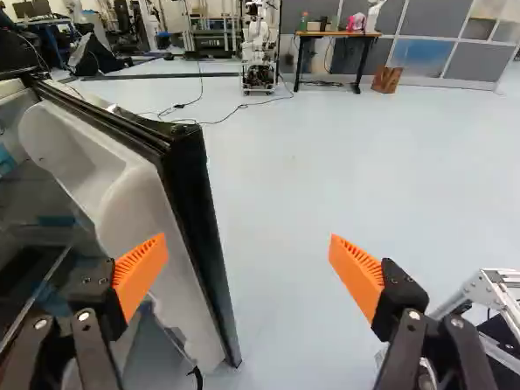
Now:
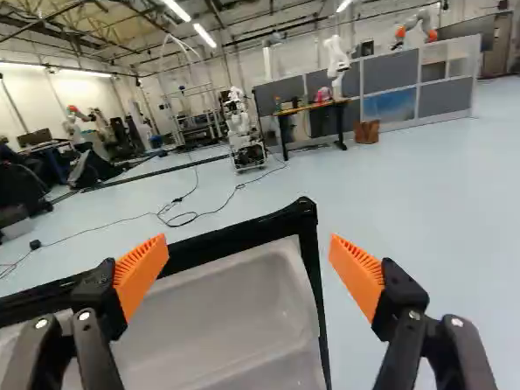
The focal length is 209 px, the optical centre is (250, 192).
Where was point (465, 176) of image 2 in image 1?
[452, 141]
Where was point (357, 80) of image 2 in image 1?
[398, 16]
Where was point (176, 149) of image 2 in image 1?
[184, 54]
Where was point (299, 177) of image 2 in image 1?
[302, 109]
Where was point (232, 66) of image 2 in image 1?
out of view
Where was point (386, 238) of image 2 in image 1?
[355, 172]
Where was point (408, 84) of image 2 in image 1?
[448, 36]
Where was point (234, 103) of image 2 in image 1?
[256, 6]
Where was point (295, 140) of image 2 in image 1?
[312, 71]
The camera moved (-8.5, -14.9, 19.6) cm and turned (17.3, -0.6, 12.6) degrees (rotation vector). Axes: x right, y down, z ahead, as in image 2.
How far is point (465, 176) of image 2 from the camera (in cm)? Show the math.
Match in image 1: (452, 141)
Lens distortion: too large to triangulate
Depth ~ 181.1 cm
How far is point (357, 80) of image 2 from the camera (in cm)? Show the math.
Match in image 1: (398, 16)
Lens distortion: too large to triangulate
Depth ~ 321.0 cm
